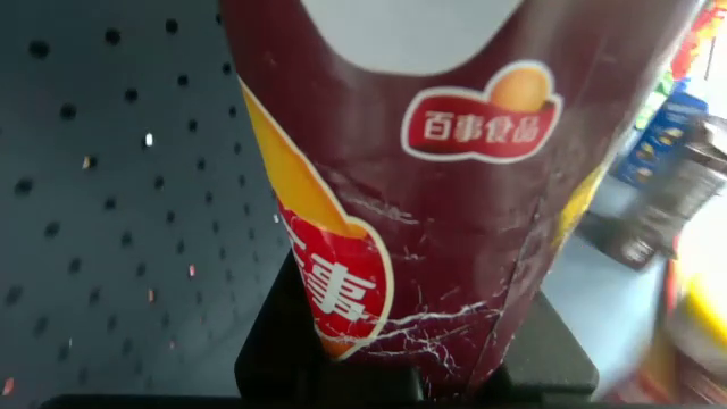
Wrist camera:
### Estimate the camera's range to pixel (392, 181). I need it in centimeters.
4 centimeters

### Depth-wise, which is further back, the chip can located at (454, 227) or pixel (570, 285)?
Pixel (570, 285)

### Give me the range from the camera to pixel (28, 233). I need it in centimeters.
13 centimeters

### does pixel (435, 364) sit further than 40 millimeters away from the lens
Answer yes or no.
Yes

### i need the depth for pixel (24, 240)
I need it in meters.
0.13 meters

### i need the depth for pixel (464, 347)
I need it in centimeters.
6 centimeters

